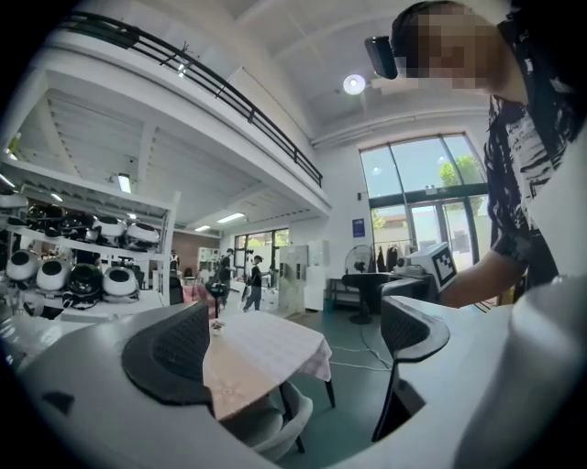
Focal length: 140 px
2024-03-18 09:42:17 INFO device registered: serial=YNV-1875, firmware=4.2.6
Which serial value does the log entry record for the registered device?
The log entry records the serial value YNV-1875.
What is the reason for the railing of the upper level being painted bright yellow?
The railing is black, not yellow.
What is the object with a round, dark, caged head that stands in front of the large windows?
It is an electric fan.
Report the point-to-point distance between the table located at 275,345 and the surface at 374,208.
3.91 meters
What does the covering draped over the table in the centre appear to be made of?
The covering appears to be made of fabric or a thin, cloth-like plastic.
